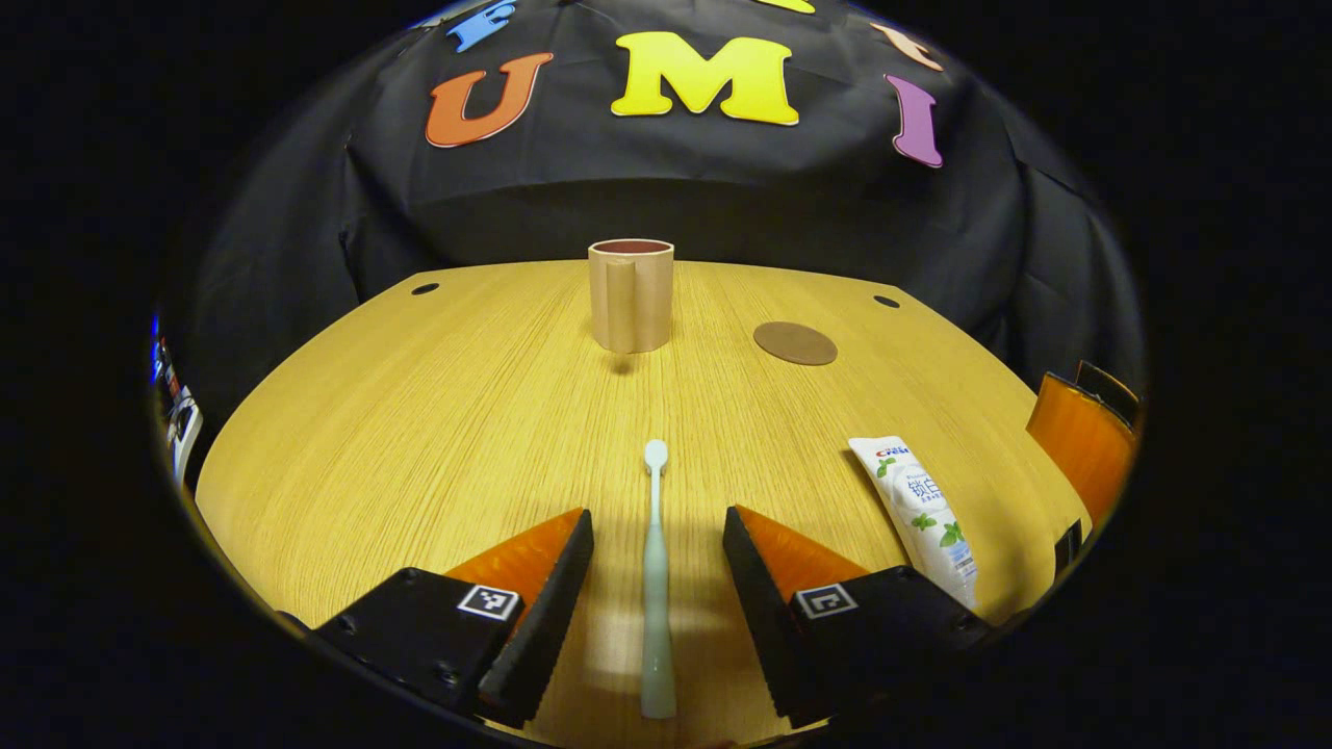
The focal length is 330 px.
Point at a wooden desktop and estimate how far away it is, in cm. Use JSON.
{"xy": [417, 437], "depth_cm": 18.6}
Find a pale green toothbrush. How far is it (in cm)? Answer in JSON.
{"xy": [656, 583], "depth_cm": 12.4}
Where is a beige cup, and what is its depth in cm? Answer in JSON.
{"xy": [631, 294], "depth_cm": 22.9}
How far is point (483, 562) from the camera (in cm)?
8.9
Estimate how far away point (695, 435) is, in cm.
21.0
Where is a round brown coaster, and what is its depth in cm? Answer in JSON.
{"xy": [795, 343], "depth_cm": 31.4}
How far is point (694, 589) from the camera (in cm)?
12.7
